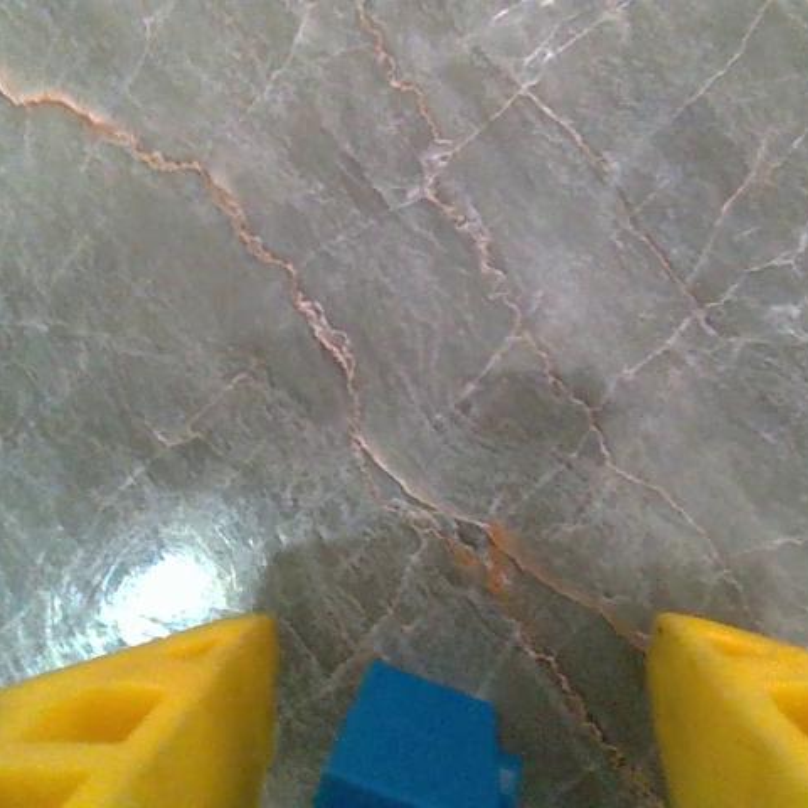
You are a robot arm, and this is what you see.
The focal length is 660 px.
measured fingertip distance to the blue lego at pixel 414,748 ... 1.6 centimetres.
